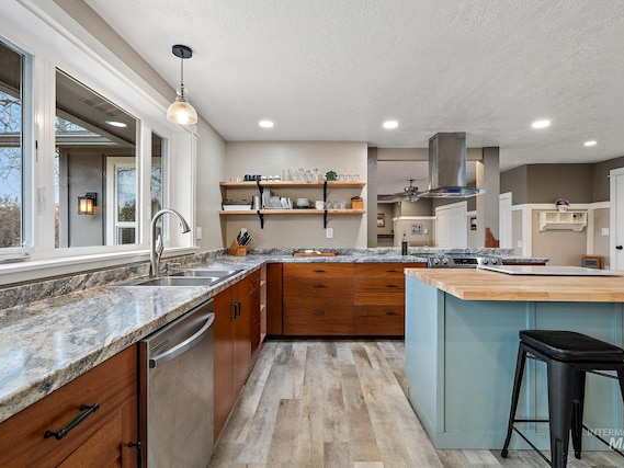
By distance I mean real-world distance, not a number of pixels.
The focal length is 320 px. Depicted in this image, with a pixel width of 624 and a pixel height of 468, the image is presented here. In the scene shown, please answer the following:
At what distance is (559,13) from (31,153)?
2741mm

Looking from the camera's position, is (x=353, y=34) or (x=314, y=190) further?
(x=314, y=190)

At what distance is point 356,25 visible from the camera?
5.99 feet

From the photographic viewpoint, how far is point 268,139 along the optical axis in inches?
158

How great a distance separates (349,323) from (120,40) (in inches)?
117

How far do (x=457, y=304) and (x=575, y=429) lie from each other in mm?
834

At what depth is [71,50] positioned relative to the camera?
64.3 inches

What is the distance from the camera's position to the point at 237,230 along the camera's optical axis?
4.09 metres

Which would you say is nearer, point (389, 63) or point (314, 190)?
point (389, 63)

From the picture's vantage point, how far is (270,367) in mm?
2721

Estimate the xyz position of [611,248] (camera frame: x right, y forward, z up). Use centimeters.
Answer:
(463, 496, -22)

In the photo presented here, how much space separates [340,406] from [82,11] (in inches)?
104

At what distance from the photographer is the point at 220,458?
5.31 feet

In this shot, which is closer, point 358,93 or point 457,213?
point 358,93

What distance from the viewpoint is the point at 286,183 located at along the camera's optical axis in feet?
12.4

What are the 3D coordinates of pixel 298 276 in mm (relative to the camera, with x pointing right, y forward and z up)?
(-135, 3402, -448)

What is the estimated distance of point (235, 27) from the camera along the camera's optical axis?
1844 millimetres

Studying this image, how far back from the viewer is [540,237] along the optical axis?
544cm

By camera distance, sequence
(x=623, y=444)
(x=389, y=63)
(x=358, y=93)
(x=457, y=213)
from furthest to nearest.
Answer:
1. (x=457, y=213)
2. (x=358, y=93)
3. (x=389, y=63)
4. (x=623, y=444)

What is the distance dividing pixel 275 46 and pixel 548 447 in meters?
2.71

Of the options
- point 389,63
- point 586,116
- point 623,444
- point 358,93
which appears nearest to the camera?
point 623,444

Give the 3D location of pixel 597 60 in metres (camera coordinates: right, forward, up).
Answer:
(1.91, 2.16, 1.16)

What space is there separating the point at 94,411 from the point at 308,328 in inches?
107
